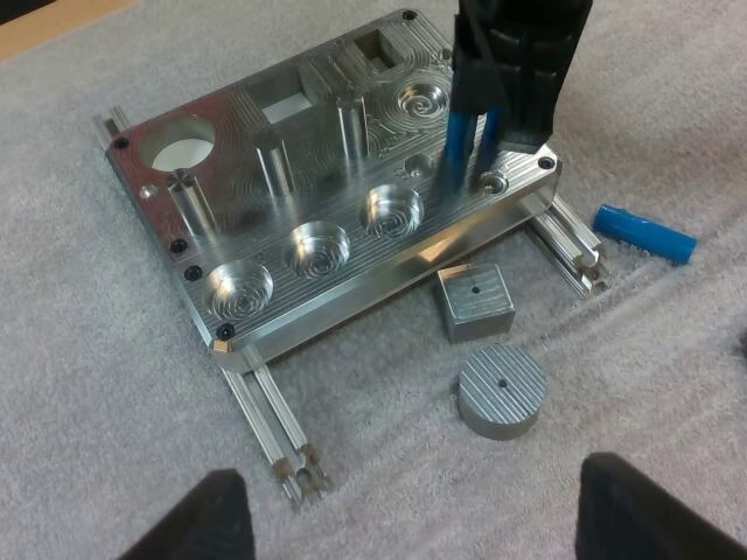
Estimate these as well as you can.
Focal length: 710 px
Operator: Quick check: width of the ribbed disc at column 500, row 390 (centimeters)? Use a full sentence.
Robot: The width of the ribbed disc at column 500, row 390 is 4.9 centimeters.
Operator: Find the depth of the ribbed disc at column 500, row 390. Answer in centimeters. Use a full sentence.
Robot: From the lens, the ribbed disc at column 500, row 390 is about 40.7 centimeters away.
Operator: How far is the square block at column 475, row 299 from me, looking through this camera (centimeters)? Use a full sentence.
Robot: The square block at column 475, row 299 is at a depth of 43.5 centimeters.
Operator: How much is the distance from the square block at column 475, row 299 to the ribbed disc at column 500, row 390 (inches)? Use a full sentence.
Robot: The distance separating the square block at column 475, row 299 and the ribbed disc at column 500, row 390 is roughly 2.4 inches.
